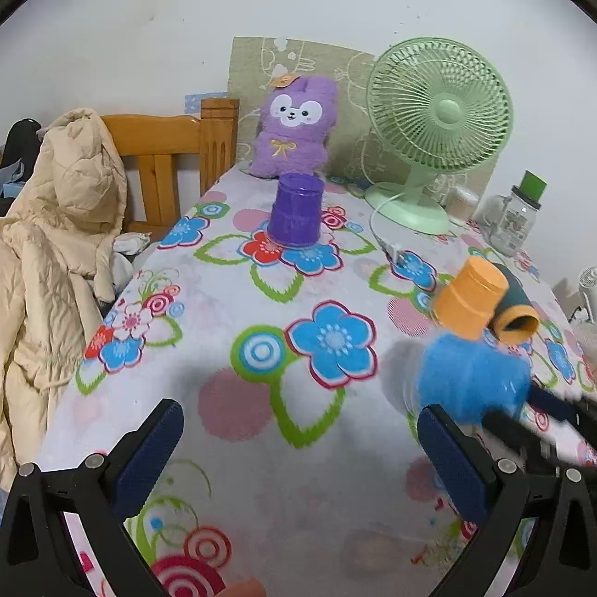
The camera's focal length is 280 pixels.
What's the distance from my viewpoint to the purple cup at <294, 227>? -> 313mm
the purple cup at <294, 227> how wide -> 57mm
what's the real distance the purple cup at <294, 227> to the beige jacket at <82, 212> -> 442mm
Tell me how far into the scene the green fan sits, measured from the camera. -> 249mm
